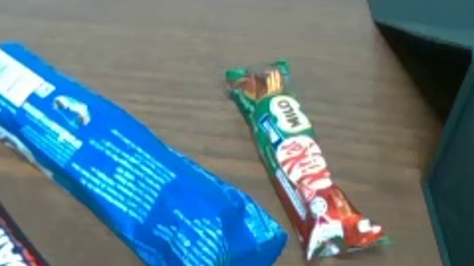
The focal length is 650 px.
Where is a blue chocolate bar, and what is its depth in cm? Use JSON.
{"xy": [203, 237], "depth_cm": 25.5}
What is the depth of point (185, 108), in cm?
36.0
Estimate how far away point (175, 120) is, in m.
0.352
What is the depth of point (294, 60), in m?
0.408
